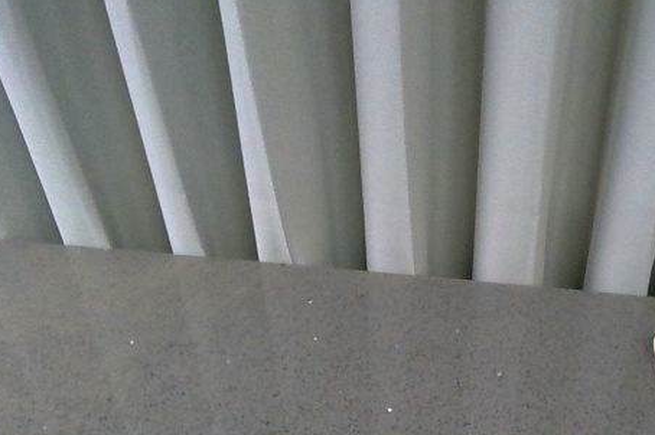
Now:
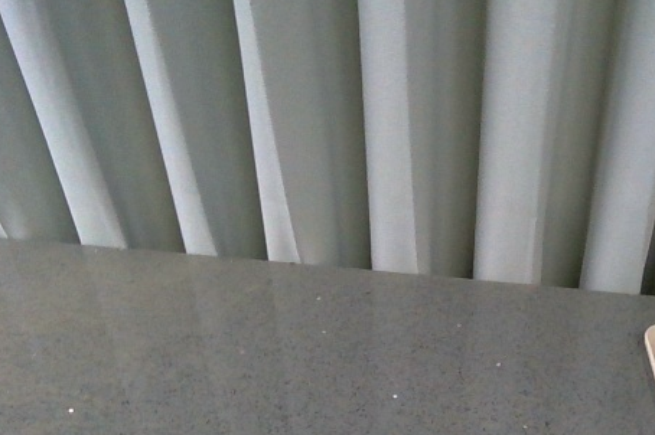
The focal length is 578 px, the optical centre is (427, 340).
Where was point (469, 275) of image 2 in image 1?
[468, 275]
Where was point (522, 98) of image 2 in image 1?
[524, 91]
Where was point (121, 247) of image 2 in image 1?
[105, 247]
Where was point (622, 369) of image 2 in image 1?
[630, 378]
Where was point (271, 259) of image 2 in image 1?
[261, 260]
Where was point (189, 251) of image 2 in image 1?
[175, 251]
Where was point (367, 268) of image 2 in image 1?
[361, 268]
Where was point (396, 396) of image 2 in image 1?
[390, 410]
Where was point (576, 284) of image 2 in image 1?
[580, 285]
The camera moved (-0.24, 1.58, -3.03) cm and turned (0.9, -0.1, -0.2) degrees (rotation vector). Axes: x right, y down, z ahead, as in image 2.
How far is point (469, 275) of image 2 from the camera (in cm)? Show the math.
Match in image 1: (468, 275)
Lens distortion: small
Without the rotation = (468, 275) rotated by (-0.9, 0.1, 0.2) degrees = (469, 284)
Shift in y = 284 - 275 = 9 px, too small to triangulate
Depth ~ 74.6 cm
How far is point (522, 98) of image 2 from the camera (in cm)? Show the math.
Match in image 1: (524, 91)
Lens distortion: small
Without the rotation = (524, 91) rotated by (-0.9, 0.1, 0.2) degrees = (525, 102)
Shift in y = 102 - 98 = 4 px, too small to triangulate
Depth ~ 57.8 cm
